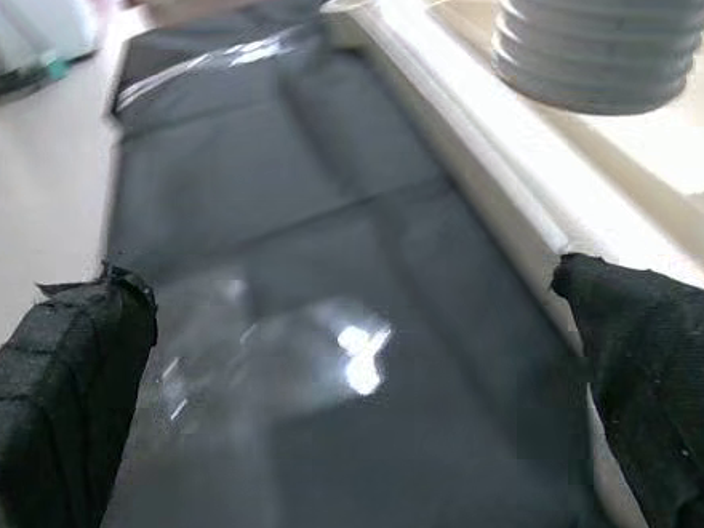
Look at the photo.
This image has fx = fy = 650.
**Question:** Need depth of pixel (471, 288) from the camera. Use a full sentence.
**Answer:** The distance from the camera to pixel (471, 288) is 274 millimeters.

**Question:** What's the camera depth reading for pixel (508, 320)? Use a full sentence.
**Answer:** Relative to the camera, pixel (508, 320) sits at a depth of 254 millimeters.

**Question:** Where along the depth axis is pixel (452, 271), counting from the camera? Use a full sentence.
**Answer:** By my estimate, pixel (452, 271) is 285 millimeters from the camera.

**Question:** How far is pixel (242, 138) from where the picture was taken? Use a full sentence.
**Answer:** The depth of pixel (242, 138) is 449 millimeters.

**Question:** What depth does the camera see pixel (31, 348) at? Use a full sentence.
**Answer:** The z-distance from the camera to pixel (31, 348) is 73 millimeters.

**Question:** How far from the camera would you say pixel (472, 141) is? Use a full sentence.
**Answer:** The depth of pixel (472, 141) is 316 millimeters.

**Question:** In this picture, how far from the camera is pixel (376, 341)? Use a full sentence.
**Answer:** The distance between the camera and pixel (376, 341) comes out to 258 millimeters.

